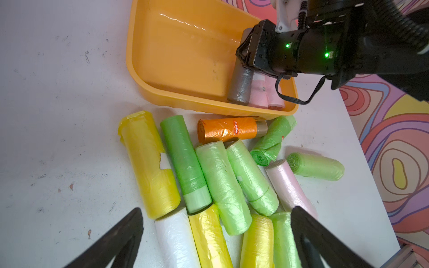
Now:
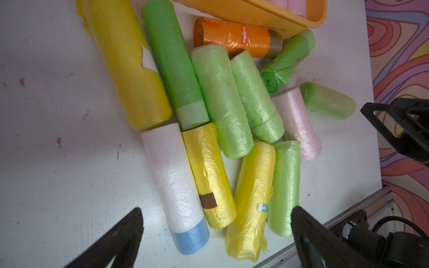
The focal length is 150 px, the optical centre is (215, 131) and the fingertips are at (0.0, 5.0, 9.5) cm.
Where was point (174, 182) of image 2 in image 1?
out of view
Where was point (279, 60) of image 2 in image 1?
[266, 140]
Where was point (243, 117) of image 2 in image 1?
[240, 196]
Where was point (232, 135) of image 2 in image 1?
[231, 215]
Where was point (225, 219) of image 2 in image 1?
out of view
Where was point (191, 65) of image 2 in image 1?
[196, 157]
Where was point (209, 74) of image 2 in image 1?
[210, 165]
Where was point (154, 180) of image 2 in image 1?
[164, 265]
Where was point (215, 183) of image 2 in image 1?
[219, 265]
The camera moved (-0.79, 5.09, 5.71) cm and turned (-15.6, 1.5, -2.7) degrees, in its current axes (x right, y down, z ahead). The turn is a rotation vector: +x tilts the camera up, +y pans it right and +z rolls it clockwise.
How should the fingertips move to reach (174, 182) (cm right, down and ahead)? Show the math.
Same point in image 1: out of view, so can't triangulate
Estimated depth: about 17.5 cm
Right of the camera: about -4.8 cm
Down from the camera: about 5.5 cm
Offset = (right, down, depth) - fingertips = (-4.8, 5.5, 17.5) - (0.0, 5.0, 9.5) = (-4.8, 0.5, 8.0) cm
Is that point where the fingertips would close? no
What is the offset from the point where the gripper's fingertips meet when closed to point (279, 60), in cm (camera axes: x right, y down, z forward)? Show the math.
Same point in image 1: (266, 140)
Lens distortion: small, but non-square pixels can throw off triangulation
Estimated depth: about 25.9 cm
Right of the camera: about 11.1 cm
Down from the camera: about -11.6 cm
Offset = (right, down, depth) - fingertips = (11.1, -11.6, 25.9) - (0.0, 5.0, 9.5) = (11.1, -16.6, 16.4) cm
Is that point where the fingertips would close? no
